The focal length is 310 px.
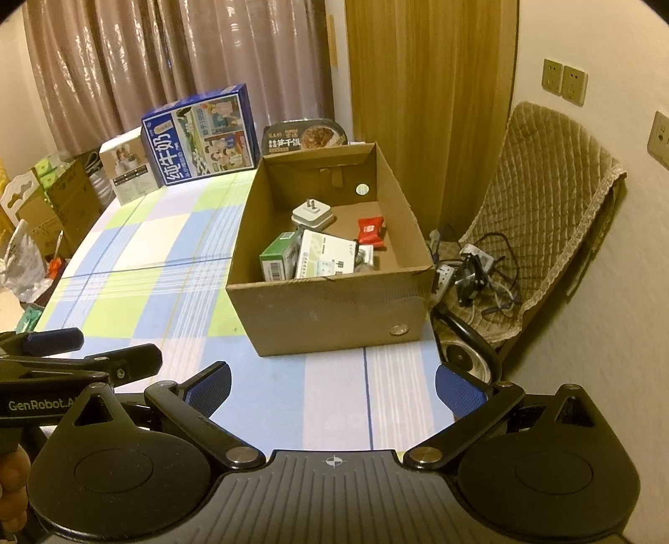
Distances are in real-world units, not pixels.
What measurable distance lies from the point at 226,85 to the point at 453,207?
1.308 m

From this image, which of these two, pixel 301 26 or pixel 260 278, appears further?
pixel 301 26

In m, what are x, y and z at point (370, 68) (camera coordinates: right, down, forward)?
(0.098, -0.580, 0.671)

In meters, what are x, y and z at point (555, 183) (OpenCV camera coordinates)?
(0.515, -0.248, 0.563)

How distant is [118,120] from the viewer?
1.289 metres

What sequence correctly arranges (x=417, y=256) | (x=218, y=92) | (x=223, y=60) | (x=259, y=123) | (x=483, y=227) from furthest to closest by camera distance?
(x=259, y=123)
(x=223, y=60)
(x=483, y=227)
(x=218, y=92)
(x=417, y=256)

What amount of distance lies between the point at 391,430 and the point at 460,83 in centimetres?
88.5

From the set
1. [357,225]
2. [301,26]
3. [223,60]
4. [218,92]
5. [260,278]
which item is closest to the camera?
[260,278]

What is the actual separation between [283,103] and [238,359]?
1.489 metres

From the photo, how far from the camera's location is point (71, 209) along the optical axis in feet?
3.445

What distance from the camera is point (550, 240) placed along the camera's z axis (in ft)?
1.970

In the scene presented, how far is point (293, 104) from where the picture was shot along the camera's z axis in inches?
55.96

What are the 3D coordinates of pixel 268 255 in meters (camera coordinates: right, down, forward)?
(-0.081, -0.043, 0.381)

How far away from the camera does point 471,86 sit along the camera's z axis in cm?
70.0

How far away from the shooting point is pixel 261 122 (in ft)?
4.912

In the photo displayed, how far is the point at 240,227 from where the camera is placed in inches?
14.65

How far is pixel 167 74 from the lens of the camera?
3.785 ft

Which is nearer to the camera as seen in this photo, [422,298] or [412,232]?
[422,298]

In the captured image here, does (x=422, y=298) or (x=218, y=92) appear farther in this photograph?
(x=218, y=92)

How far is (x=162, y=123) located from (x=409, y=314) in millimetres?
743

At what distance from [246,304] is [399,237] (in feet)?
0.805

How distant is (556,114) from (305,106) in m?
1.255

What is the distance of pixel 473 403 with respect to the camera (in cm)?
9.3
